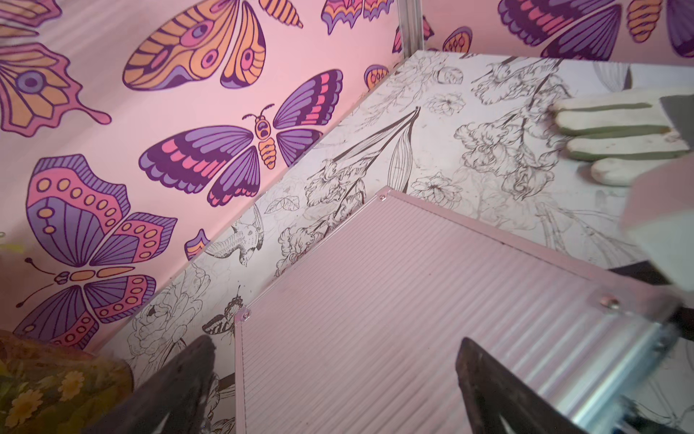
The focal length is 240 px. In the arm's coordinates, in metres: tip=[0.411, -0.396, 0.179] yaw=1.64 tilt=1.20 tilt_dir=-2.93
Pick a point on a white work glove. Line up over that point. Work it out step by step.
White work glove: at (615, 128)
Where the gripper would land: (384, 386)
Offset right in the picture ≈ 0.281 m
Offset up in the picture ≈ 0.220 m
Picture right, in the arm's axes = (cos(yaw), sin(yaw)) = (cos(1.64), sin(1.64)) = (-0.069, 0.998)
Picture up, in the arm's axes = (-sin(yaw), cos(yaw)) = (-0.998, -0.069)
Move = offset right × picture right + offset up × picture up = 0.281 × (-0.069, 0.998) + 0.220 × (-0.998, -0.069) = (-0.239, 0.265) m
Target = tip + move = (0.411, -0.396) + (-0.239, 0.265) = (0.172, -0.131) m
Distance to move = √((-0.239)² + 0.265²) = 0.357 m
Lined up already (within 0.02 m)? 0.357 ≥ 0.02, so no
